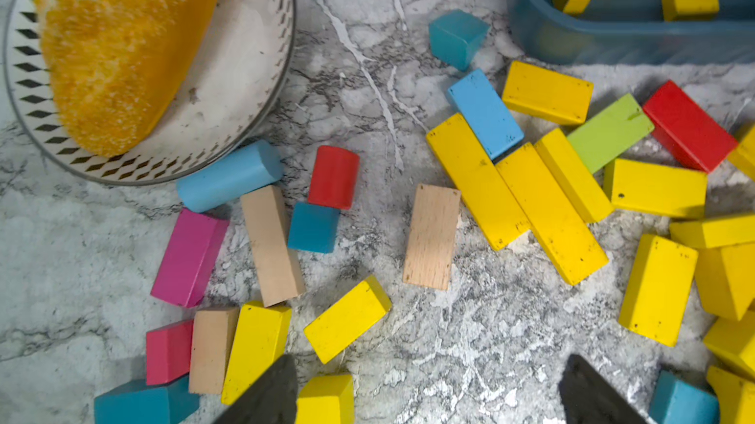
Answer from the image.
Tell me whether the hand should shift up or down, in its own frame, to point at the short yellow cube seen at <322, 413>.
down
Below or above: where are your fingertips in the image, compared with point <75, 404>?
above
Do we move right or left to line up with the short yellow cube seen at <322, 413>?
left
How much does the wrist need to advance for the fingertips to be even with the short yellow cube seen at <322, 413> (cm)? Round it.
5 cm
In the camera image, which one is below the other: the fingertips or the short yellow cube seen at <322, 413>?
the short yellow cube seen at <322, 413>
